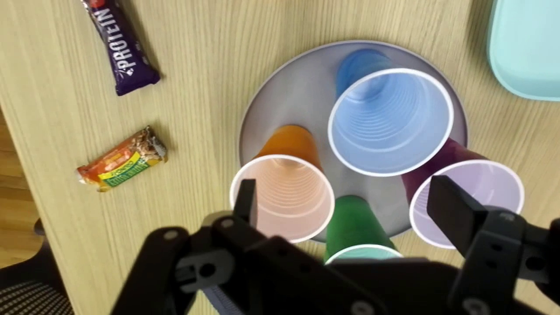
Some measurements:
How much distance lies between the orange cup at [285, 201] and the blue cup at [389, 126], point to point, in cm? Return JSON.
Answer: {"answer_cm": 12.8}
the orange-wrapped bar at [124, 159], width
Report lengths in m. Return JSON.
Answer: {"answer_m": 0.042}
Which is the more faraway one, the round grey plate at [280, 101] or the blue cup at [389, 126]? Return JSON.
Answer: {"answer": "round grey plate"}
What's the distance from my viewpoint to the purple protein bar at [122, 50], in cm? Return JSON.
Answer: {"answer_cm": 32.4}
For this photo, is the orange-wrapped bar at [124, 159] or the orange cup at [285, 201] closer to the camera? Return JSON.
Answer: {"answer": "orange cup"}
